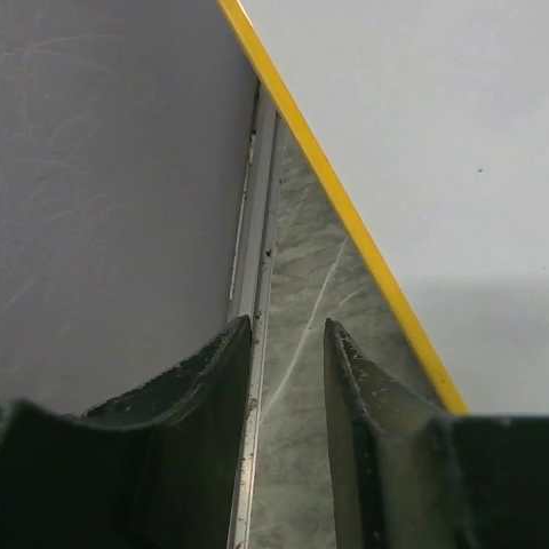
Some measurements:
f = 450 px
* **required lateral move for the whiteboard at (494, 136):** right
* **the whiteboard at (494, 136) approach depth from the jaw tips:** 2.6 in
